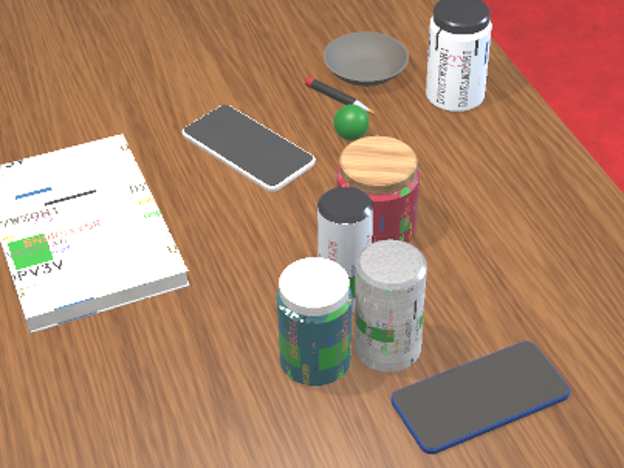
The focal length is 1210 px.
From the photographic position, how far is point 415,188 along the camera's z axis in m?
1.259

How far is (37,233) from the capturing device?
1298mm

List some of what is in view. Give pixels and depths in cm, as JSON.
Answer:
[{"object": "bowl", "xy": [366, 58], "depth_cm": 155.6}, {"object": "book", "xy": [81, 233], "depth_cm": 129.7}, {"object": "phone", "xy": [248, 147], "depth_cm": 142.0}, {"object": "jar", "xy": [315, 321], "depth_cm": 110.1}]

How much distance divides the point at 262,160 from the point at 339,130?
9.8 centimetres

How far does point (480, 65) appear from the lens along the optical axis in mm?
1434

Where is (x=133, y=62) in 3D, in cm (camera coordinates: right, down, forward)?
(-22.9, -22.1, 156.2)

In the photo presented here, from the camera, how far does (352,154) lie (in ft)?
4.151

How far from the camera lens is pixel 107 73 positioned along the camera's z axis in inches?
60.82

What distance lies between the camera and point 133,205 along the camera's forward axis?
4.358ft

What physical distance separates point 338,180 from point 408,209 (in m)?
0.079

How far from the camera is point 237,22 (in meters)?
1.627

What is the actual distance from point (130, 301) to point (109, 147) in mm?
229

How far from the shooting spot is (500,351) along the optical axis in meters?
1.186

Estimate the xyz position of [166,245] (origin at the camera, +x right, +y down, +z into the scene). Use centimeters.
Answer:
(-15.3, 1.2, 128.2)

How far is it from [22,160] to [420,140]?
463 mm
